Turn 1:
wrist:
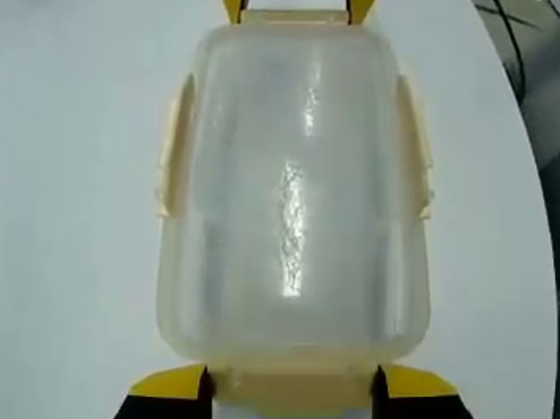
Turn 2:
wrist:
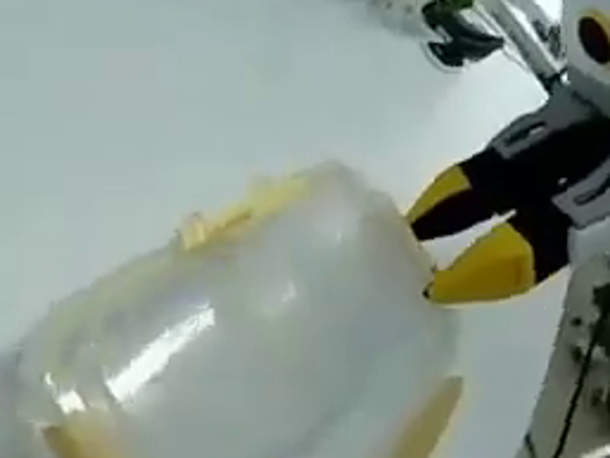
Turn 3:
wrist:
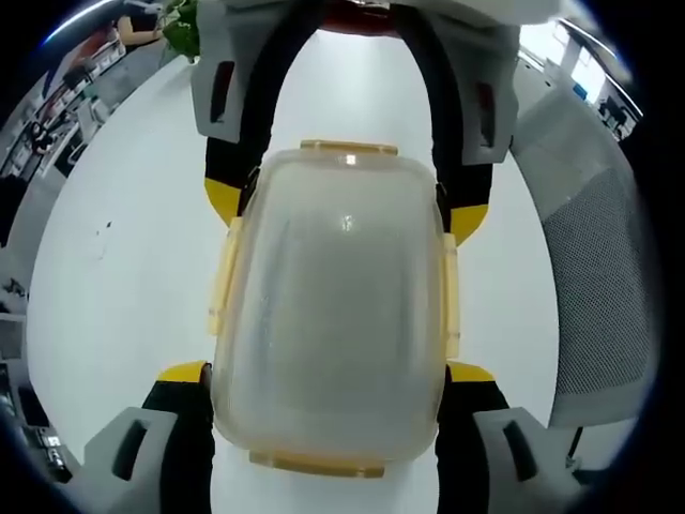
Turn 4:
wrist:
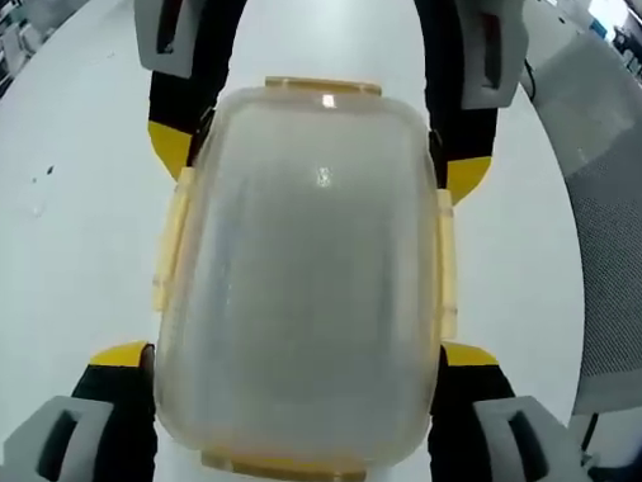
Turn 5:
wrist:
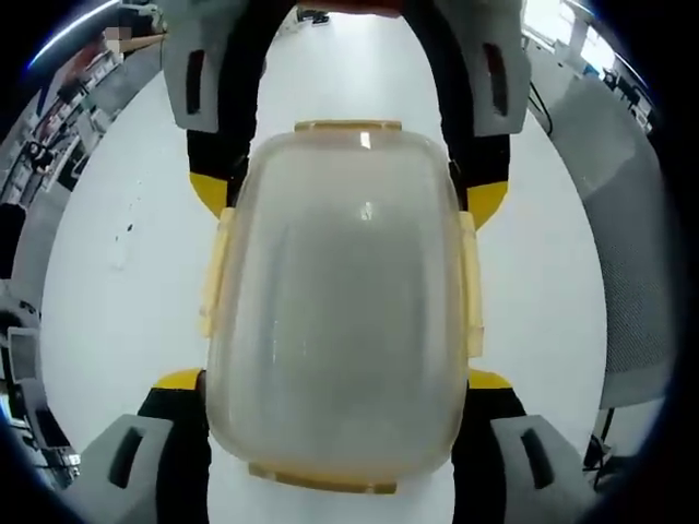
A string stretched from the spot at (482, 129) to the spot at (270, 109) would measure 264 millimetres.
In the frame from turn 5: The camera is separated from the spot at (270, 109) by 231 millimetres.
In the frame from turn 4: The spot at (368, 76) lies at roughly 218 millimetres from the camera.
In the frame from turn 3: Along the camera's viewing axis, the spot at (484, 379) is 76 millimetres out.
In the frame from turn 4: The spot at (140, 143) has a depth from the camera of 187 millimetres.
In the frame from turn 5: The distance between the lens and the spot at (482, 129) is 61 millimetres.
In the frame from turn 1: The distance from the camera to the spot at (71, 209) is 223 millimetres.
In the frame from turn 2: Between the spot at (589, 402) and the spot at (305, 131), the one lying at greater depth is the spot at (589, 402).
